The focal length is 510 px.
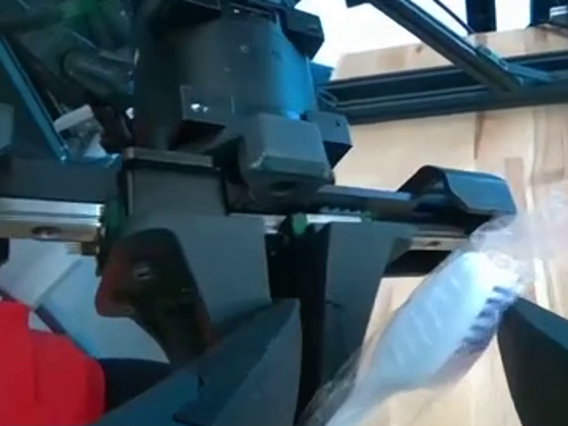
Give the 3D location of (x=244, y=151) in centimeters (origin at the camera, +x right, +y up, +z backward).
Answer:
(-0.9, 1.5, -12.9)

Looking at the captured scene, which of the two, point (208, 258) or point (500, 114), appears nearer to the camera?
point (208, 258)

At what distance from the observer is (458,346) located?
96 millimetres

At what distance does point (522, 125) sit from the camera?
475 millimetres

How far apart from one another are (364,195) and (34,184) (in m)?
0.085

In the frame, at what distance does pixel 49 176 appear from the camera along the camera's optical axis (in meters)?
0.128

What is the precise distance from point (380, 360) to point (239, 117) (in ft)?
0.232

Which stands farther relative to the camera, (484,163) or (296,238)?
(484,163)

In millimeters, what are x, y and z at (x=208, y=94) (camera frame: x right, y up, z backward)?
(-19, 31, -138)

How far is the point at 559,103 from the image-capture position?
18.96 inches

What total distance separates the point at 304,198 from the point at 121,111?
0.557 m

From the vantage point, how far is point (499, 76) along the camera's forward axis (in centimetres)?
48.9

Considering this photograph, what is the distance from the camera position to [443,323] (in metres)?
0.097

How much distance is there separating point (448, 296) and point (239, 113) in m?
0.073

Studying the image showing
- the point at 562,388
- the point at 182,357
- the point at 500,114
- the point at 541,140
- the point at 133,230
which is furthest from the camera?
the point at 500,114

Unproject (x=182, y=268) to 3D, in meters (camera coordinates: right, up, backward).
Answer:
(-0.021, -0.012, -0.114)

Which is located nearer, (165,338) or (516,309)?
(516,309)

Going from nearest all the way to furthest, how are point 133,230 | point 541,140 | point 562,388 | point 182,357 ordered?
point 562,388 < point 133,230 < point 182,357 < point 541,140

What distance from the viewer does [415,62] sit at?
1.991ft

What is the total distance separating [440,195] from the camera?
15.6 cm

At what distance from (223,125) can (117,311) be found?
0.183ft

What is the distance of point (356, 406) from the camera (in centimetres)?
10.2

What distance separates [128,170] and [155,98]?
32mm
